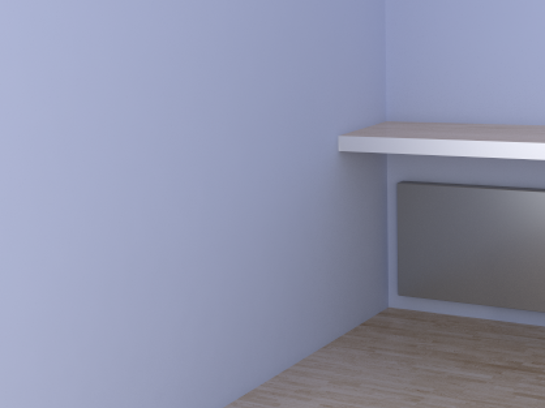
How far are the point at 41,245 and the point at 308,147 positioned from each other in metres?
1.56

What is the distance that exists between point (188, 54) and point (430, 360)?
1604mm

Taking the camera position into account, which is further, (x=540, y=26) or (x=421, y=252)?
(x=421, y=252)

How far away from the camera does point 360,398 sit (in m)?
4.13

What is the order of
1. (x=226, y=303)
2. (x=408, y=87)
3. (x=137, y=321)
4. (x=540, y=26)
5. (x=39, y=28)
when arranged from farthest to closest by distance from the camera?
(x=408, y=87) → (x=540, y=26) → (x=226, y=303) → (x=137, y=321) → (x=39, y=28)

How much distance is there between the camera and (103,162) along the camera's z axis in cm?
340

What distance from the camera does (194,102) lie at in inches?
149

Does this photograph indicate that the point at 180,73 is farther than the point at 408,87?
No

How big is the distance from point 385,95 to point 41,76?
223cm

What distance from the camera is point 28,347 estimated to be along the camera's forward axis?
315 cm

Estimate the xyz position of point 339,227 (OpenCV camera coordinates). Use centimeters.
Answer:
(27, 10, 477)

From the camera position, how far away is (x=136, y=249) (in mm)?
3566

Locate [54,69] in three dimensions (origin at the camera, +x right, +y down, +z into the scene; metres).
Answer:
(-0.60, -0.37, 3.18)

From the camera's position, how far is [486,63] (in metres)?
4.83

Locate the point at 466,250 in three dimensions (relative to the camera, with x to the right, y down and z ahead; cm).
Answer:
(81, 20, 493)

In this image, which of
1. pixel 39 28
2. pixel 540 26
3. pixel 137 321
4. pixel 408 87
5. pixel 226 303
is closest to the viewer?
pixel 39 28

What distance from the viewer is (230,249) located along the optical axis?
4.05m

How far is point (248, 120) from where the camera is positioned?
409 centimetres

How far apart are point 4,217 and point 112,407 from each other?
0.79 m

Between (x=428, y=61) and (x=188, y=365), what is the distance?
6.00 feet

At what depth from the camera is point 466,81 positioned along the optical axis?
4.89m

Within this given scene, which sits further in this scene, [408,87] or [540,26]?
[408,87]

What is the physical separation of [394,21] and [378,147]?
67cm
